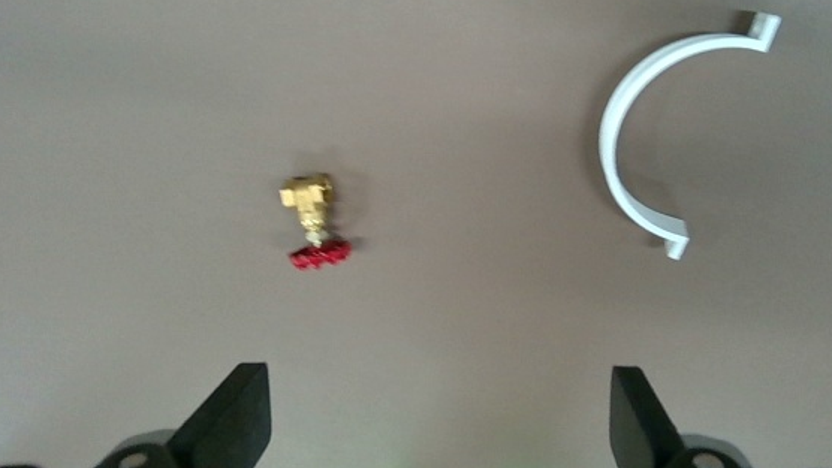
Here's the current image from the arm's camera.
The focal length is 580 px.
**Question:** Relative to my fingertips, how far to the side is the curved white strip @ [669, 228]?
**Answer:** Roughly 6.5 inches to the right.

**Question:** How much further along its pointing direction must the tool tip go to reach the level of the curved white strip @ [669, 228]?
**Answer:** Looks like 12.0 inches.

